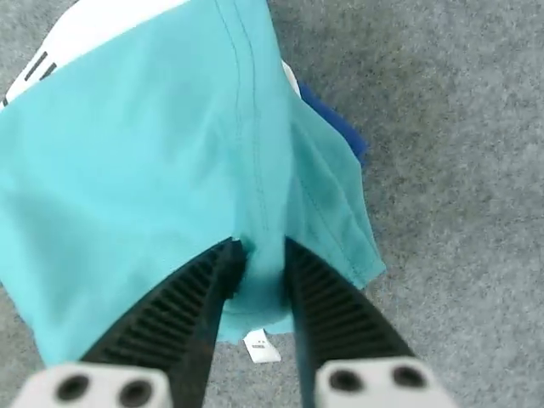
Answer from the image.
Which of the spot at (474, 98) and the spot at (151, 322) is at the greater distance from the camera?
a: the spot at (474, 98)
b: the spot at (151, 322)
a
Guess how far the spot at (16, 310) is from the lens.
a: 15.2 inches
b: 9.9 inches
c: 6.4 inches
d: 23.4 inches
b
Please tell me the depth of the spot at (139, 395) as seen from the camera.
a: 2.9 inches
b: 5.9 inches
a
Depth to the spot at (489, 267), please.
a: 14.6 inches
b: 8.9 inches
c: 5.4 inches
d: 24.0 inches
b
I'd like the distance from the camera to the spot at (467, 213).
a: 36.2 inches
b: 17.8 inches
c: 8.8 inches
c
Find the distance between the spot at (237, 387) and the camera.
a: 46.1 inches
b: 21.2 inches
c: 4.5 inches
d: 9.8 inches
d
